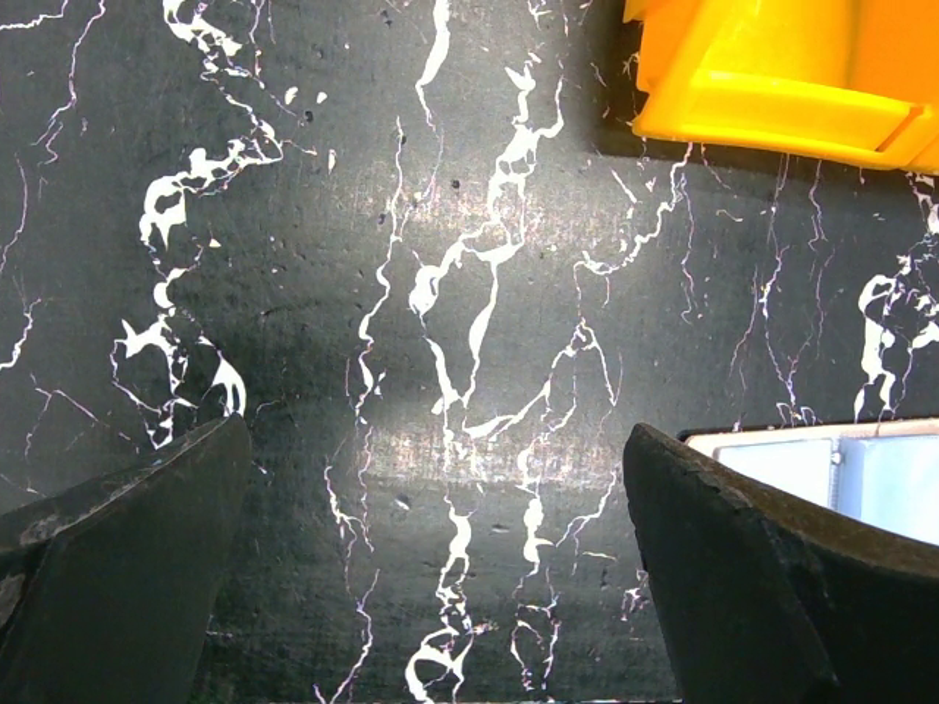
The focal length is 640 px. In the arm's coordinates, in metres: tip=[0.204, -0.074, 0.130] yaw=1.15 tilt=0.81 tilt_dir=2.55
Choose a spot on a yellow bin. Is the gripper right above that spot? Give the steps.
Yellow bin: at (817, 87)
Spot straight below the gripper: (386, 376)
Gap right in the image ≈ 0.157 m
Gap up in the image ≈ 0.112 m
Image right, in the arm's axes = (cos(yaw), sin(yaw)) = (cos(1.15), sin(1.15)) = (0.408, 0.913)
Image up, in the arm's axes = (-sin(yaw), cos(yaw)) = (-0.913, 0.408)
Move = gap right · image right + gap up · image up = 0.157 · (0.408, 0.913) + 0.112 · (-0.913, 0.408) = (-0.038, 0.189) m
Goal = tip + move = (0.204, -0.074) + (-0.038, 0.189) = (0.166, 0.115) m
Length of the move = √((-0.038)² + 0.189²) = 0.193 m
Lined up (within 0.02 m)? 0.193 ≥ 0.02, so no
